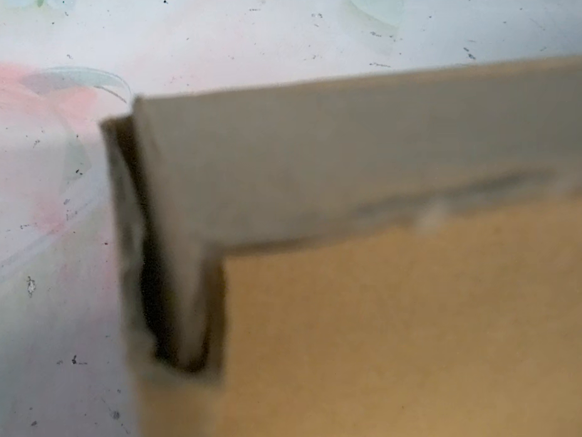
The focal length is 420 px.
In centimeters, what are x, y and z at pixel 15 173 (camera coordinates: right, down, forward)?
(-12.7, -2.2, 17.9)

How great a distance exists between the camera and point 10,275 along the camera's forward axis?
6.09 inches

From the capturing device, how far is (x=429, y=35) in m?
0.305

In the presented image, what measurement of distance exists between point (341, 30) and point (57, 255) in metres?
0.205

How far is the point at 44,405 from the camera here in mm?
135

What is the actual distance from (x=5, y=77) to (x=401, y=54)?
0.721 feet

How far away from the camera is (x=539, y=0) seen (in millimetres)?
348

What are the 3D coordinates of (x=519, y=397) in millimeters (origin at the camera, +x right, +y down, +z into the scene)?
(64, 50, 141)

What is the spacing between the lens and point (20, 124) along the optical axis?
0.632 ft

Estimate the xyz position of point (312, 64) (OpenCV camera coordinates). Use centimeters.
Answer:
(0.7, -7.6, 26.8)

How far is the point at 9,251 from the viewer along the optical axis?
0.160 metres

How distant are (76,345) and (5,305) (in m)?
0.035

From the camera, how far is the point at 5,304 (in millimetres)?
148

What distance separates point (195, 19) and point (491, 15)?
0.179 m

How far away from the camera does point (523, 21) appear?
0.333 metres

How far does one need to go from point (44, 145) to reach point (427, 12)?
23.9cm

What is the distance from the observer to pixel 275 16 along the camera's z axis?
0.916ft
